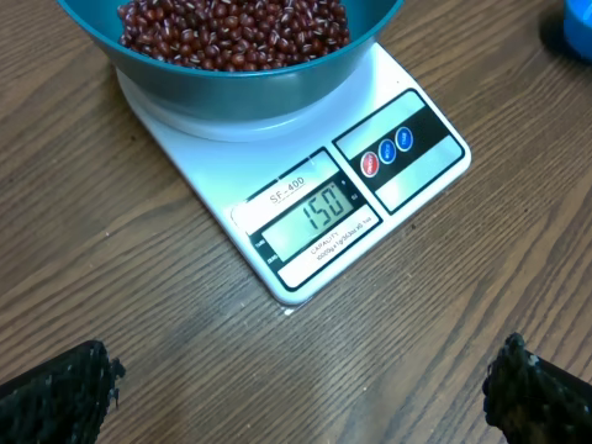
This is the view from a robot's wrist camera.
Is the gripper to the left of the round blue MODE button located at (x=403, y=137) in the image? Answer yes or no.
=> Yes
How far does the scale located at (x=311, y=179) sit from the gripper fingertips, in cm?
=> About 14.6 cm
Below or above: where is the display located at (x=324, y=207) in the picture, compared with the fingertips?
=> Above
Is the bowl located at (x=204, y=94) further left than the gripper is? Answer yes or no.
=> Yes
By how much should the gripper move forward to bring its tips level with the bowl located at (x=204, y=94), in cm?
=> About 10.2 cm
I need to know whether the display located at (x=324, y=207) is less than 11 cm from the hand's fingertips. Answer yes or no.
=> No
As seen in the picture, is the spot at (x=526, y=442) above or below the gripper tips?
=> Below
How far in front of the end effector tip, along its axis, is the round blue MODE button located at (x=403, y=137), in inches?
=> About 6.8 in
